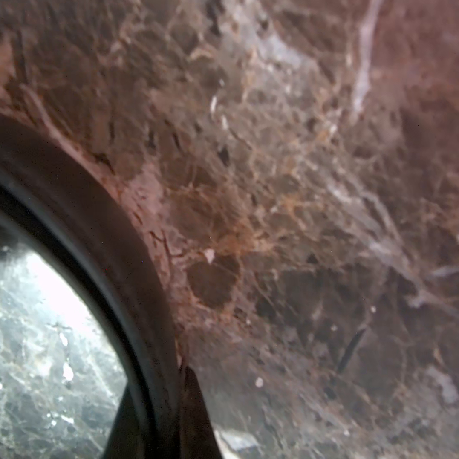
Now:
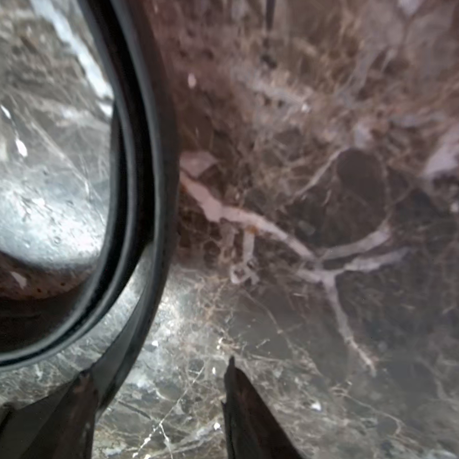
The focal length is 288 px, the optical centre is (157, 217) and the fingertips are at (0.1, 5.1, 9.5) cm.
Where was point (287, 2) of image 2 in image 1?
[360, 360]
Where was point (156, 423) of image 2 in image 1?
out of view
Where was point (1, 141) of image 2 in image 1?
[47, 360]
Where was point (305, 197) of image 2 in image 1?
out of view
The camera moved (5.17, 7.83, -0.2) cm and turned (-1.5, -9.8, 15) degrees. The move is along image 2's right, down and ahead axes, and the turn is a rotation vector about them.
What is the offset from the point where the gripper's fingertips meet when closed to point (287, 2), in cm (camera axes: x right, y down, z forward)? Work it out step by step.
In image 1: (360, 360)
Lens distortion: small
With the camera's turn undone = (360, 360) rotated by (1.5, 9.8, -15) degrees = (478, 301)
Parallax in y = 301 − 2 = 299 px
Pixels from centre = 301 − 217 = 84 px
Depth = (focal length × move down − pixels from centre × move ahead) / parallax = (288 × 7.83 − 84 × (-0.2)) / 299 = (2255.04 − (-16.8)) / 299 = 2271.84 / 299 = 7.6 cm
Right of the camera ≈ 3.5 cm
Down from the camera ≈ -5.3 cm
From the fingertips = (right, down, depth) − fingertips = (3.5, -5.3, 7.6) − (0.1, 5.1, 9.5) = (3.4, -10.4, -1.9) cm
Would closing now pinch that exact spot? no
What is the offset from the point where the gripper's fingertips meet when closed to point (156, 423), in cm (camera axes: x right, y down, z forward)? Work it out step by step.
In image 1: out of view, so can't triangulate
Depth ≈ 14.2 cm
Right of the camera ≈ 0.0 cm
Down from the camera ≈ 9.5 cm
From the fingertips = (right, down, depth) − fingertips = (0.0, 9.5, 14.2) − (0.1, 5.1, 9.5) = (-0.1, 4.4, 4.7) cm
Would closing now pinch that exact spot? no
